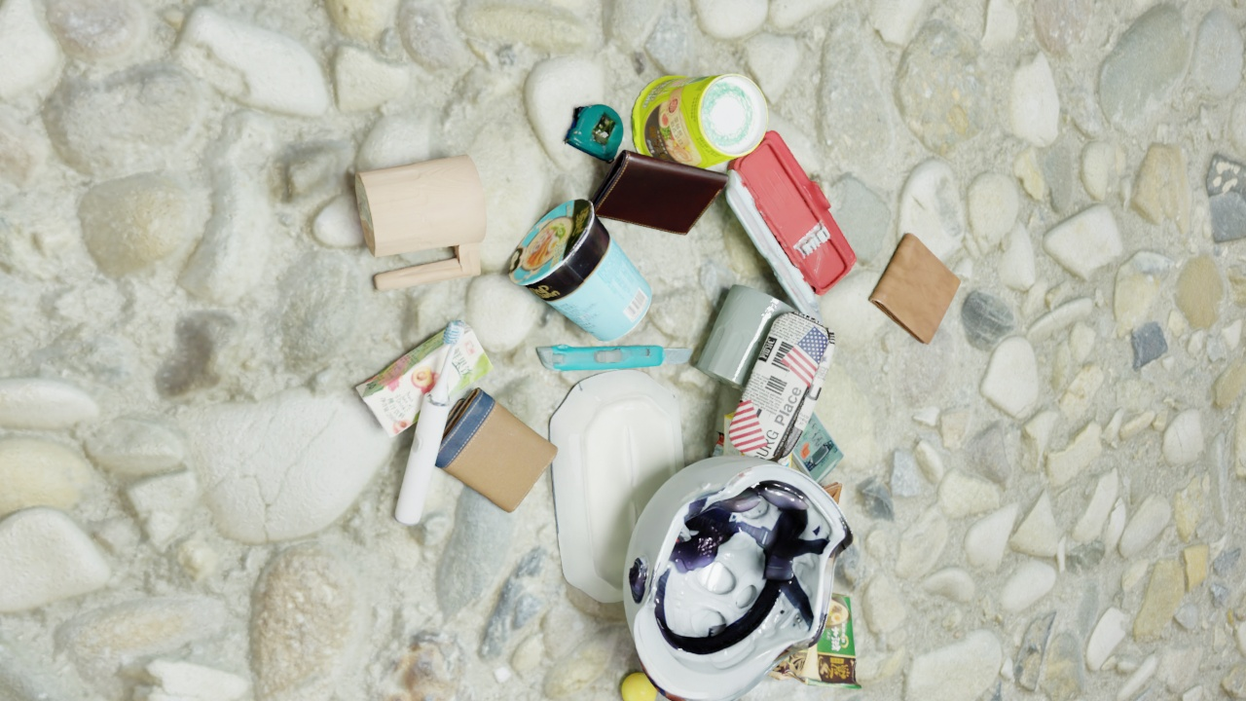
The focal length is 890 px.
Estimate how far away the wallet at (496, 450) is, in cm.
91.8
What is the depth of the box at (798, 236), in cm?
101.5
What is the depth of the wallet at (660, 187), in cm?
93.4
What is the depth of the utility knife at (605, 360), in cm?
97.4
